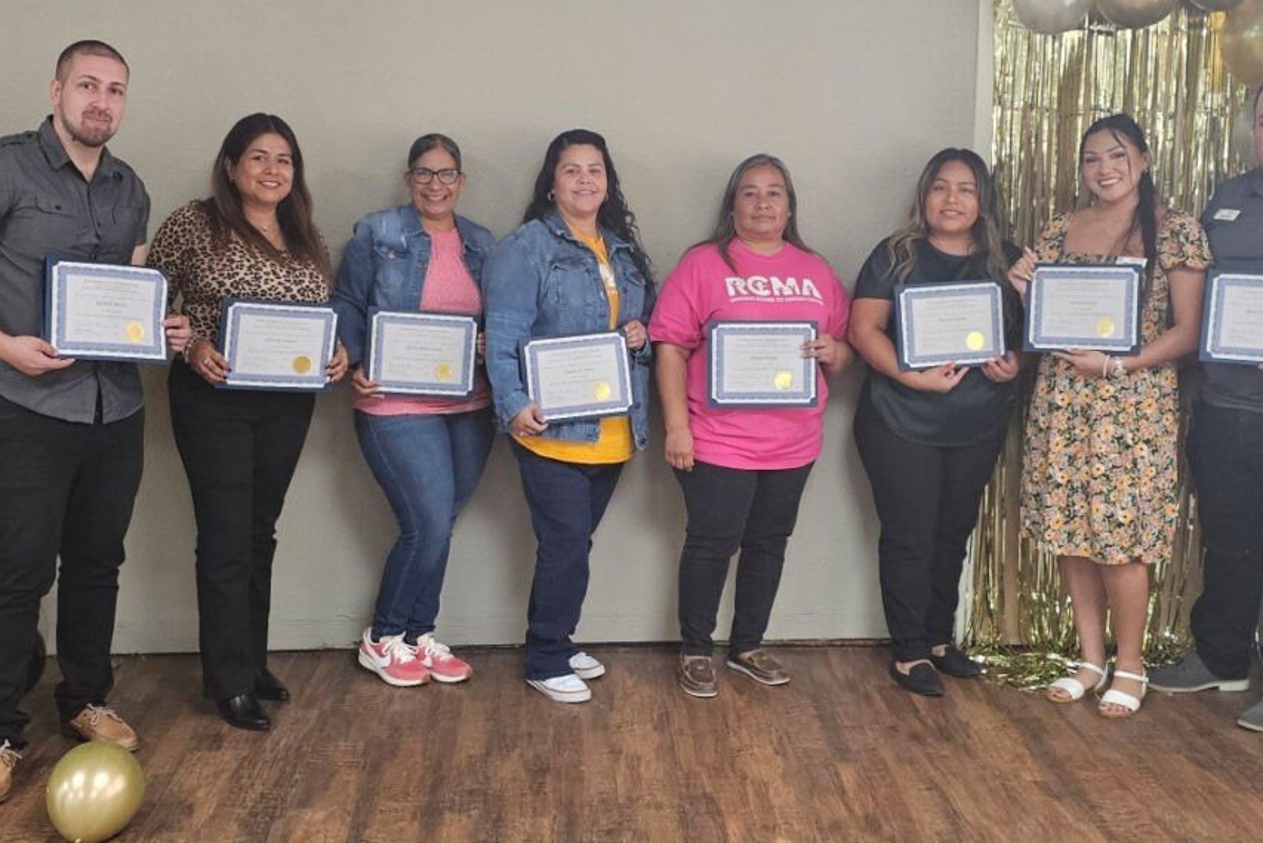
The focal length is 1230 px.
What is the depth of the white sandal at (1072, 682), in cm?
341.4
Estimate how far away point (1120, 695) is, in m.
3.307
